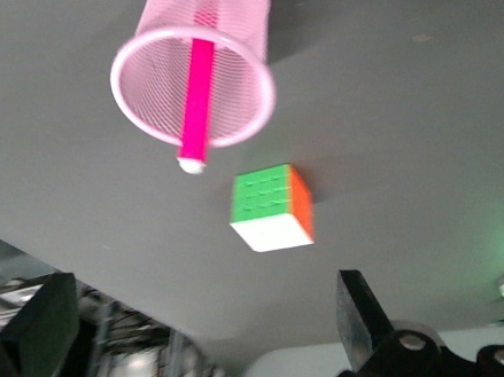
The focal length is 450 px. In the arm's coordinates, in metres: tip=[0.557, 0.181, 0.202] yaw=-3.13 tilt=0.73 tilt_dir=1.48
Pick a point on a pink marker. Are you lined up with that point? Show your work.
Pink marker: pixel (200, 97)
Where the gripper would land if lowered straight down: (247, 2)
Gap right in the image ≈ -0.021 m
Gap up in the image ≈ -0.013 m
Image right, in the arm's axes = (cos(yaw), sin(yaw)) = (cos(-3.13), sin(-3.13)) = (-1.000, -0.012)
Image up, in the arm's axes = (-sin(yaw), cos(yaw)) = (0.012, -1.000)
Move = gap right × image right + gap up × image up = -0.021 × (-1.000, -0.012) + (-0.013) × (0.012, -1.000) = (0.021, 0.013) m
New position = tip + move = (0.557, 0.181) + (0.021, 0.013) = (0.578, 0.194) m
Distance to move = √(0.021² + 0.013²) = 0.025 m
Lined up (within 0.02 m)? 0.025 ≥ 0.02, so no
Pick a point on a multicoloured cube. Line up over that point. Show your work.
Multicoloured cube: pixel (270, 209)
Where the gripper would land if lowered straight down: (247, 2)
Gap right in the image ≈ 0.026 m
Gap up in the image ≈ -0.190 m
Image right, in the arm's axes = (cos(yaw), sin(yaw)) = (cos(-3.13), sin(-3.13)) = (-1.000, -0.012)
Image up, in the arm's axes = (-sin(yaw), cos(yaw)) = (0.012, -1.000)
Move = gap right × image right + gap up × image up = 0.026 × (-1.000, -0.012) + (-0.190) × (0.012, -1.000) = (-0.028, 0.190) m
New position = tip + move = (0.557, 0.181) + (-0.028, 0.190) = (0.529, 0.371) m
Distance to move = √((-0.028)² + 0.190²) = 0.192 m
Already lined up (within 0.02 m)? 0.192 ≥ 0.02, so no
